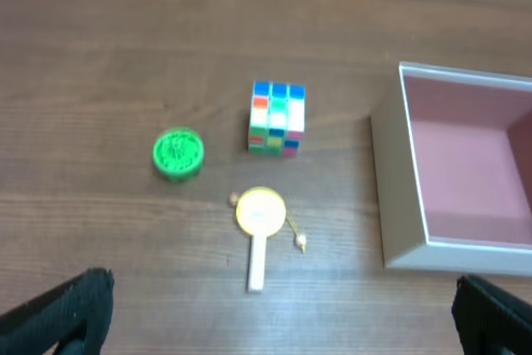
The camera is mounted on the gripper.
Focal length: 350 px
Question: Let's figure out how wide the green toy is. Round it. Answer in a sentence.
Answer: The breadth of the green toy is about 5 cm.

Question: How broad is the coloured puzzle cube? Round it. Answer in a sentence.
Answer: To grasp the coloured puzzle cube, the gripper must open about 5 cm.

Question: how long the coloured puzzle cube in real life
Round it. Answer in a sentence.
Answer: Along its longest axis, the coloured puzzle cube measures 8 cm.

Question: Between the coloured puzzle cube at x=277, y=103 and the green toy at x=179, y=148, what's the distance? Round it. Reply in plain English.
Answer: Straight-line distance, the coloured puzzle cube at x=277, y=103 to the green toy at x=179, y=148: 11 cm.

